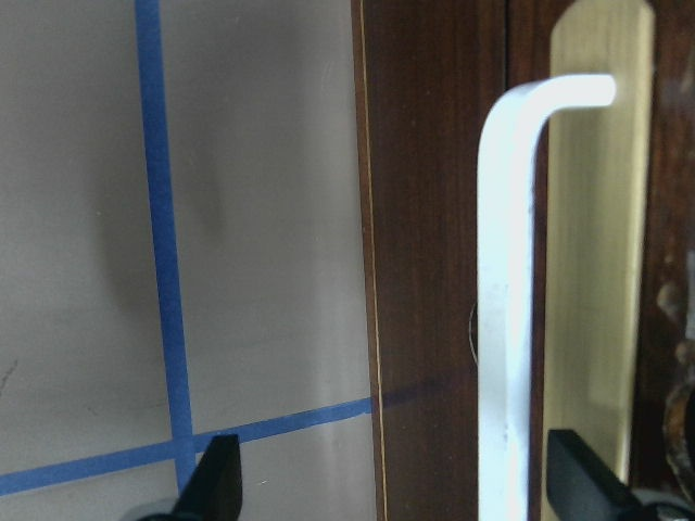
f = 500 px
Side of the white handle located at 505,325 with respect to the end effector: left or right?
right
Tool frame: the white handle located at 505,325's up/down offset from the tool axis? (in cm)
4.5 centimetres up
